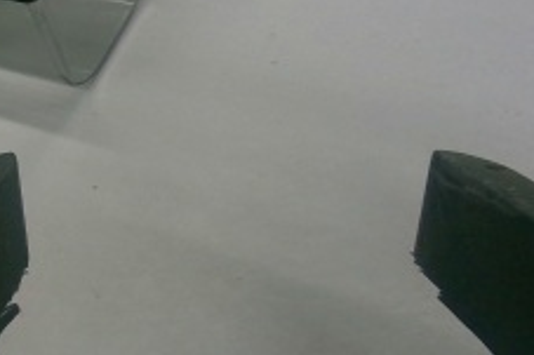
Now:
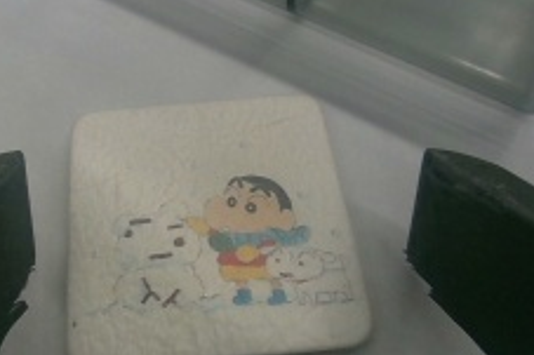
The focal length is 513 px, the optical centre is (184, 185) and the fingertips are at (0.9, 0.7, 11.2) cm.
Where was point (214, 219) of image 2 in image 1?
out of view
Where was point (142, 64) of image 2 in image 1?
out of view
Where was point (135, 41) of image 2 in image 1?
out of view
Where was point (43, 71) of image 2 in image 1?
out of view
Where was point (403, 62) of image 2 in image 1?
[15, 69]
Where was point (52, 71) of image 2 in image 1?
out of view
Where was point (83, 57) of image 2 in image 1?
out of view
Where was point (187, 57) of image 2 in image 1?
out of view
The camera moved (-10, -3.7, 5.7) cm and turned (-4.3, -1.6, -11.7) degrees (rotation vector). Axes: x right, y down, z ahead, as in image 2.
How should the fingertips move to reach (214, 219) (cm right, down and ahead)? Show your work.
In image 1: out of view, so can't triangulate
Estimated depth: about 10.4 cm
Right of the camera = (x - centre x) * depth / focal length = (214 - 184) * 10.4 / 513 = 0.6 cm
Down from the camera = (y - centre y) * depth / focal length = (219 - 185) * 10.4 / 513 = 0.7 cm
From the fingertips = (right, down, depth) - fingertips = (0.6, 0.7, 10.4) - (0.9, 0.7, 11.2) = (-0.3, 0.0, -0.8) cm
Between the fingers? yes
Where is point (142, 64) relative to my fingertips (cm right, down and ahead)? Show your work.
In image 1: out of view, so can't triangulate
Estimated depth: about 13.1 cm
Right of the camera = (x - centre x) * depth / focal length = (142 - 184) * 13.1 / 513 = -1.1 cm
Down from the camera = (y - centre y) * depth / focal length = (64 - 185) * 13.1 / 513 = -3.1 cm
From the fingertips = (right, down, depth) - fingertips = (-1.1, -3.1, 13.1) - (0.9, 0.7, 11.2) = (-2.0, -3.8, 1.9) cm
Between the fingers? no
